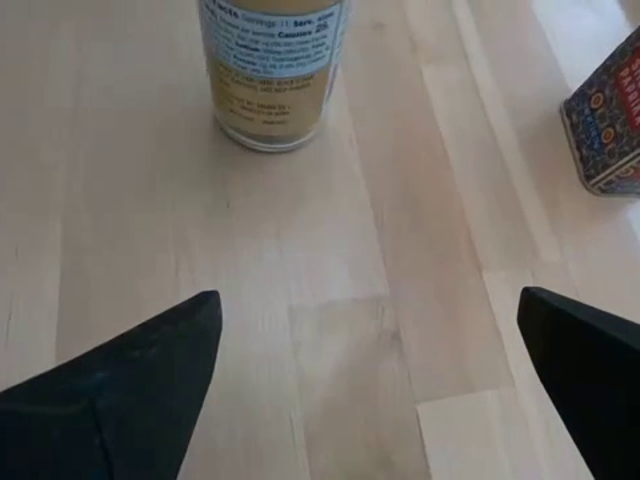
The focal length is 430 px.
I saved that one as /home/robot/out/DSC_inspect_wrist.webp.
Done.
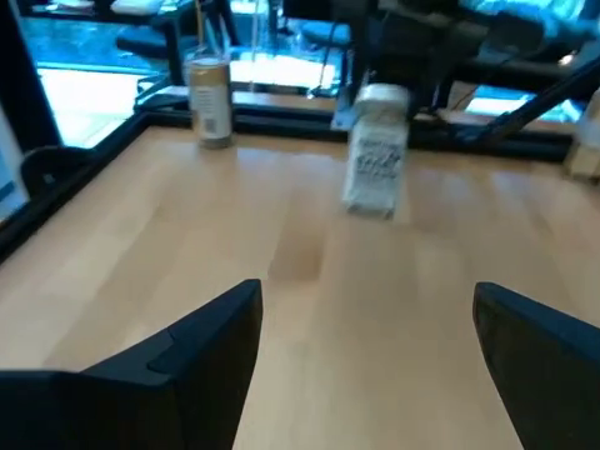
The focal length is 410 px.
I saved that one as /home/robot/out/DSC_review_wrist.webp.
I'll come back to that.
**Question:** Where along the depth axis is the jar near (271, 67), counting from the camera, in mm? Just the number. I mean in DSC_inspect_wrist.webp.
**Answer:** 166

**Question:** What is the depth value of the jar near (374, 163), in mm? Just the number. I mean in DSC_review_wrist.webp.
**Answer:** 311

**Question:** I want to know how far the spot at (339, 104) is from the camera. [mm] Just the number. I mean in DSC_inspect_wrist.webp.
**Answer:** 235

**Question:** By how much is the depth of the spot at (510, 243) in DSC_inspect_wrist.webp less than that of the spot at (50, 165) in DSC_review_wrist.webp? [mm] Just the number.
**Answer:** 263

